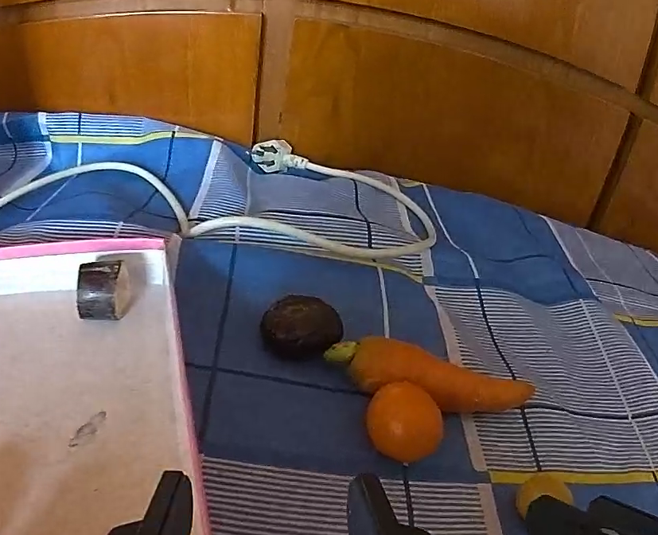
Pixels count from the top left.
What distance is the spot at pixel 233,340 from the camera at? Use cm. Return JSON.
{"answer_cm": 25.6}

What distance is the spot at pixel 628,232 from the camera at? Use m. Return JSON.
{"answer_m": 0.534}

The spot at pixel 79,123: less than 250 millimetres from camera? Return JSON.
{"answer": false}

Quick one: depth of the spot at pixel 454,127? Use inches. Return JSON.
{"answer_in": 18.2}

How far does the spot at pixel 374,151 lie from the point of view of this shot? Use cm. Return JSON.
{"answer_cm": 47.0}

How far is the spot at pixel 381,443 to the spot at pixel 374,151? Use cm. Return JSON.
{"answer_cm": 32.5}

